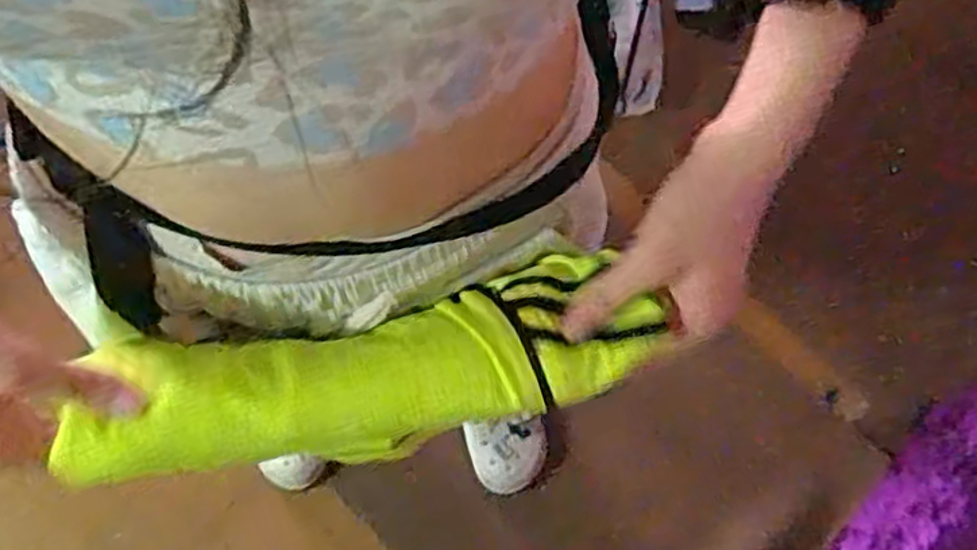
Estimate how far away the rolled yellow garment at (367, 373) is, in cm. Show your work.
Endpoints: (51, 444), (667, 317)
True span ~ 30.2 cm
Span in the image = sqrt((667 - 51)**2 + (444 - 317)**2) = 629 px
Focal length ~ 870 px
Depth = focal length * true span / span in the image = 870 * 30.2 / 629 = 41.8 cm
